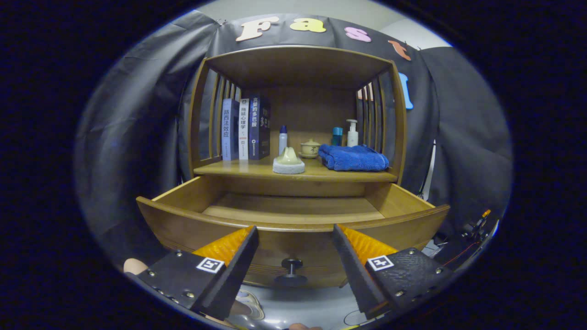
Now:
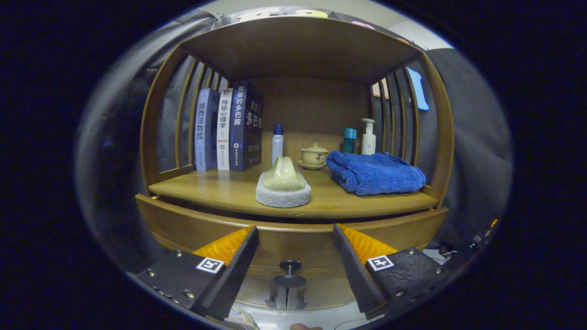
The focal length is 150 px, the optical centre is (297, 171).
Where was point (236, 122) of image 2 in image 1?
[253, 124]
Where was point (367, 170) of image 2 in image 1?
[340, 154]
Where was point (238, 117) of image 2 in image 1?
[255, 120]
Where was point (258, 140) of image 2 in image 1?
[268, 137]
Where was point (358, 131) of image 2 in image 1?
[344, 129]
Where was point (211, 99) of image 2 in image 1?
[232, 107]
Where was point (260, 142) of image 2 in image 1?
[269, 139]
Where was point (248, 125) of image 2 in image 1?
[261, 126]
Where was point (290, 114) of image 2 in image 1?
[291, 117]
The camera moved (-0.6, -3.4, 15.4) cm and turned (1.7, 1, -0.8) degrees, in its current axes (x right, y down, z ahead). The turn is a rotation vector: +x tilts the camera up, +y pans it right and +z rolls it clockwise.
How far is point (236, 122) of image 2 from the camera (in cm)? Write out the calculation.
In image 1: (253, 124)
Lens distortion: too large to triangulate
Estimated depth ≈ 33.7 cm
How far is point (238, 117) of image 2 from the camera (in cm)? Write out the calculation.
In image 1: (255, 120)
Lens distortion: too large to triangulate
Estimated depth ≈ 33.4 cm
